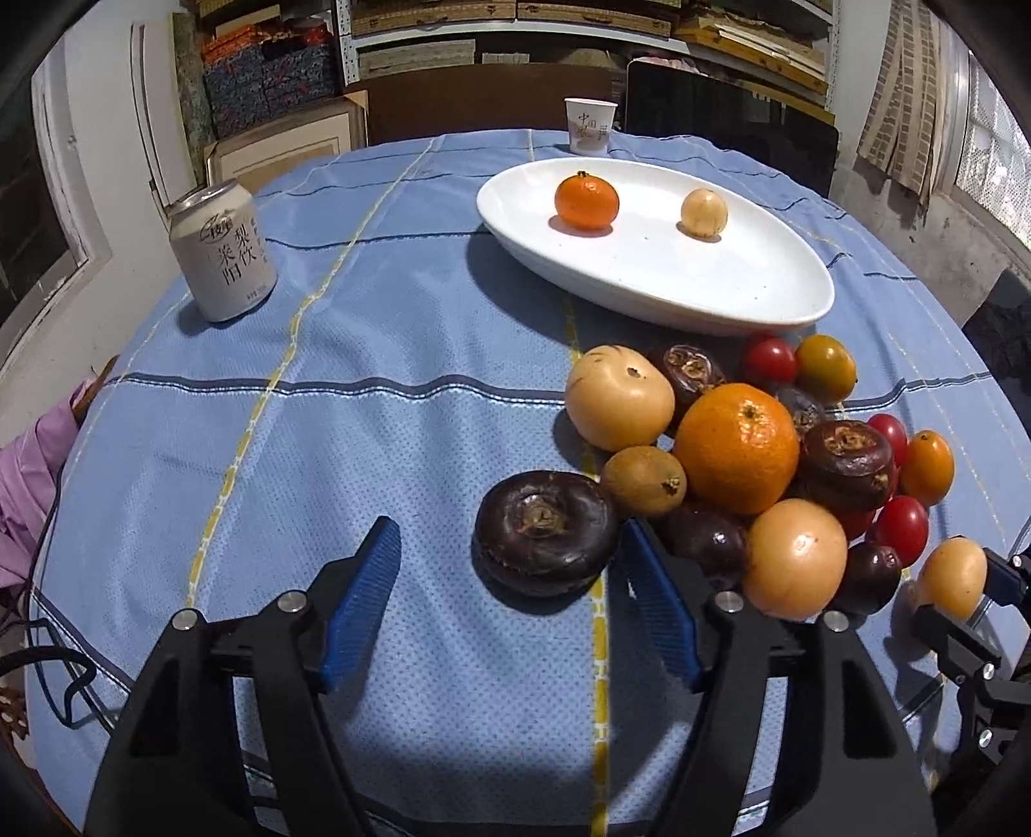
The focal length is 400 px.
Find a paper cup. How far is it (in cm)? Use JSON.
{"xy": [588, 117], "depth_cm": 40.1}
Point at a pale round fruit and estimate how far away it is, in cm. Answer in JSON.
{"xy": [620, 402], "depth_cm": 13.0}
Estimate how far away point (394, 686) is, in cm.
9.6
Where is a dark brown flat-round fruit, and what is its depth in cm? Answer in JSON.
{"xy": [546, 533], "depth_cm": 10.8}
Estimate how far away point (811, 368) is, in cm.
15.0
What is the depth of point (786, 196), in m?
0.404
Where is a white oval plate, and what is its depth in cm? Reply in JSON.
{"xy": [760, 277], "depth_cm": 23.2}
